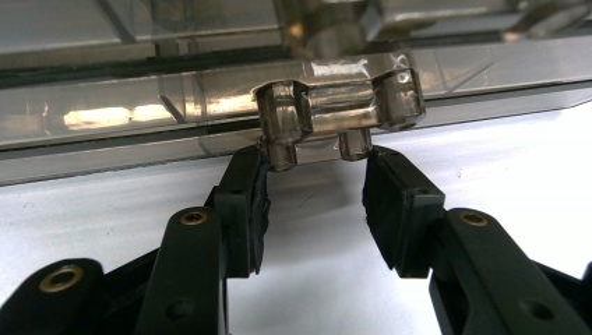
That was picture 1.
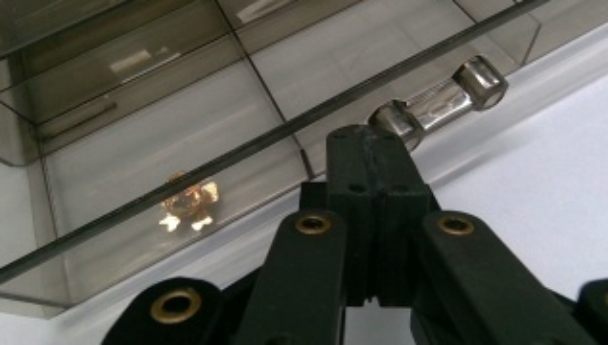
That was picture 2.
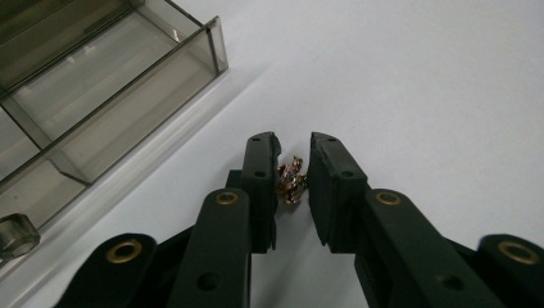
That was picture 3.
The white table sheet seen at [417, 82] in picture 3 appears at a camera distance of thirteen centimetres.
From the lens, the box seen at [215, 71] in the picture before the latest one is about fourteen centimetres away.
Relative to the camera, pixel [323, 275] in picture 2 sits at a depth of six centimetres.
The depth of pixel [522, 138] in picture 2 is eleven centimetres.
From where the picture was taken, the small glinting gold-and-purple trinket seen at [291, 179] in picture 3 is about ten centimetres away.
